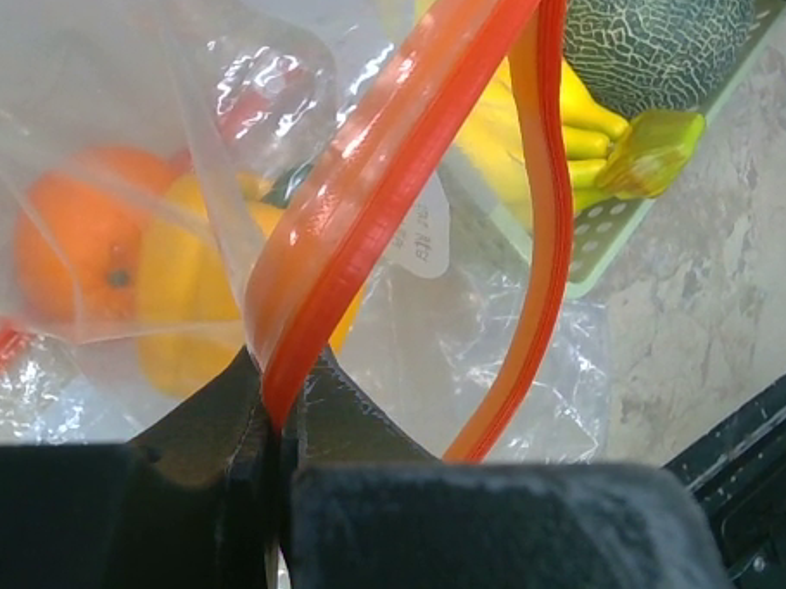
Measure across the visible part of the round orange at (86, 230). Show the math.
Real span ≈ 7.8 cm
Endpoints: (59, 322), (112, 146)
Span in pixels = √((112 - 59)² + (322 - 146)²) = 184 px
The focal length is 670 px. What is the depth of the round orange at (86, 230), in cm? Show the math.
Distance from the camera = focal length × real span / span in pixels = 670 × 7.8 / 184 = 28.4 cm
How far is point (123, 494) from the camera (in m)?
0.035
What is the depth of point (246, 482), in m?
0.039
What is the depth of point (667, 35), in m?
0.332
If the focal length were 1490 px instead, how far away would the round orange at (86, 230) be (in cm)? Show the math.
Distance from the camera = focal length × real span / span in pixels = 1490 × 7.8 / 184 = 63.2 cm
